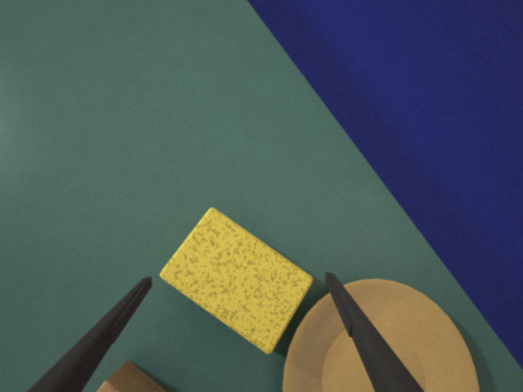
How far laterally do the gripper fingers have to travel to be aligned with the spot at (29, 91)?
18.7 centimeters to the left.

Tell me whether the plate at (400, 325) is left or right of the end effector.
Right.

Give me the side offset to the sponge at (238, 279), measured from the fingertips.
0.5 centimeters to the left.

For alignment with the spot at (167, 229), what lateral step should the arm take?
6.5 centimeters to the left.

Alignment to the spot at (274, 340), two components please: lateral and vertical.
1.9 centimeters to the right / 7.3 centimeters down.

I'd like to know the vertical offset, gripper frame, from my fingers' line to the plate.
9.2 centimeters down.

Say the depth of the sponge at (238, 279).
20.5 centimeters.

